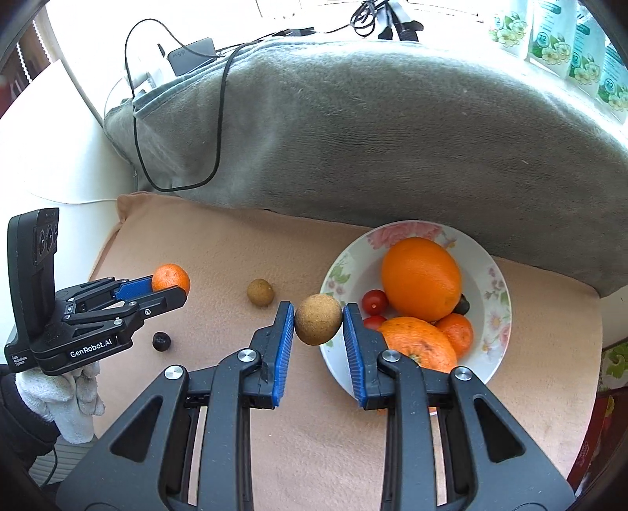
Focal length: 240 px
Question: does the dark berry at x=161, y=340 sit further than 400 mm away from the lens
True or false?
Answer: False

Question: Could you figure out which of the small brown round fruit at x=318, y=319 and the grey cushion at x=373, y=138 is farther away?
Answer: The grey cushion

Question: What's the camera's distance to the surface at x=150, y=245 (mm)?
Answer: About 330 mm

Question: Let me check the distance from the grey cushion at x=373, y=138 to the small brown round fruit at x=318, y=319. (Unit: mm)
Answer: About 116 mm

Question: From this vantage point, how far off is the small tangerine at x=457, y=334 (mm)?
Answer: About 156 mm

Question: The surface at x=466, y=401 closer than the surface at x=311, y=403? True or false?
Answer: True

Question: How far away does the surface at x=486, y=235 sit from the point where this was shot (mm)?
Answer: About 187 mm

